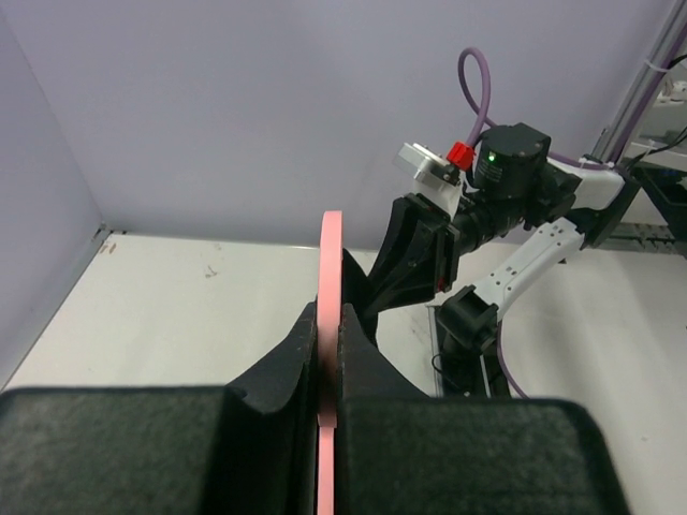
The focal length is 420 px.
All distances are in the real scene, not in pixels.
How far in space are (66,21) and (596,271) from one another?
111.9 centimetres

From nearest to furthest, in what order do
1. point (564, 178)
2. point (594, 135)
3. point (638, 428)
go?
point (564, 178) → point (638, 428) → point (594, 135)

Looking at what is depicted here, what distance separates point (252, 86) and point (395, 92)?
253mm

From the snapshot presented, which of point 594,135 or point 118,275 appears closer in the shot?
point 594,135

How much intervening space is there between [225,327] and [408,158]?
21.03 inches

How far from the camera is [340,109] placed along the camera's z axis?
0.760 metres

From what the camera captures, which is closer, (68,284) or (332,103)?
(332,103)

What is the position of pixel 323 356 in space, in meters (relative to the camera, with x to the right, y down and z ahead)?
(-0.007, 0.026, 0.115)

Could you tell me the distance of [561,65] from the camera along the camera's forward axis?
2.262 ft

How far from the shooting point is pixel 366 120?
2.536 feet

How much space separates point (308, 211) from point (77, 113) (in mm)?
481

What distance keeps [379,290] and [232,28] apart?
1.712ft

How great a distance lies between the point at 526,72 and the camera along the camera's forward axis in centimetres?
69.9

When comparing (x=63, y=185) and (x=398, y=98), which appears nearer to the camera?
(x=398, y=98)

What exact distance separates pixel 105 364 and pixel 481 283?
64.1cm

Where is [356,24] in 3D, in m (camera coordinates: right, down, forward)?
(0.011, -0.377, 0.661)

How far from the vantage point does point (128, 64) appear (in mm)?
722

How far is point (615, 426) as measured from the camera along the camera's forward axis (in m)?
0.672

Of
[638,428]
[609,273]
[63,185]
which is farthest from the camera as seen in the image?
[609,273]

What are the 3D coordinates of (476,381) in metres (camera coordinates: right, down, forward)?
(0.213, 0.204, 0.707)

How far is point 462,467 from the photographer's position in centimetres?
3.3

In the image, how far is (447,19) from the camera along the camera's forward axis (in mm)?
650

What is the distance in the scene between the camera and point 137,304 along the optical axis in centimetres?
80.0
